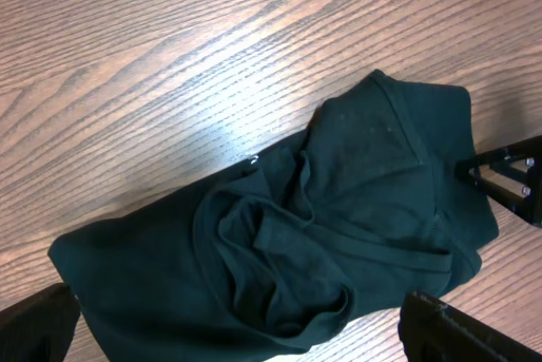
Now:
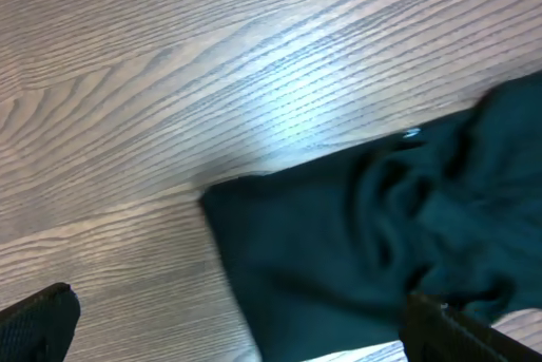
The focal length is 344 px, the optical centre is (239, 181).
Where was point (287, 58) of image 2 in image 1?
[204, 74]
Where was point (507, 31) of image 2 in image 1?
[400, 43]
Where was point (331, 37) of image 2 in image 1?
[245, 52]
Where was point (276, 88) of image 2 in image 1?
[196, 103]
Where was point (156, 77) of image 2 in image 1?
[72, 98]
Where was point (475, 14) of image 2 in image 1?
[372, 28]
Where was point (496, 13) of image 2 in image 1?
[389, 27]
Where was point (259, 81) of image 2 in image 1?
[179, 97]
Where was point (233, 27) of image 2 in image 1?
[149, 45]
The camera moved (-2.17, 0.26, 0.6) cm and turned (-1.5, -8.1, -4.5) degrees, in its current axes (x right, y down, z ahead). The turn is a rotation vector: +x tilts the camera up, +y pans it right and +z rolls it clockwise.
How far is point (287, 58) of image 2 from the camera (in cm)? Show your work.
In image 1: (204, 74)
Lens distortion: small
Corrected for the turn = (204, 74) rotated by (1.5, 8.1, 4.5) degrees = (262, 64)
Parallax in x = 262 - 287 = -25 px
Pixels from centre = 262 - 239 = 23 px
Depth = (focal length * move right - pixels from centre * move ahead) / parallax = (344 * (-2.17) - 23 * 0.6) / (-25) = (-746.48 - 13.8) / (-25) = -760.28 / (-25) = 30.4 cm
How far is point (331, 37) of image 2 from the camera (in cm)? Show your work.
In image 1: (245, 52)
Lens distortion: small
Corrected for the turn = (245, 52) rotated by (1.5, 8.1, 4.5) degrees = (305, 42)
Parallax in x = 305 - 331 = -26 px
Pixels from centre = 305 - 239 = 66 px
Depth = (focal length * move right - pixels from centre * move ahead) / parallax = (344 * (-2.17) - 66 * 0.6) / (-26) = (-746.48 - 39.6) / (-26) = -786.08 / (-26) = 30.2 cm
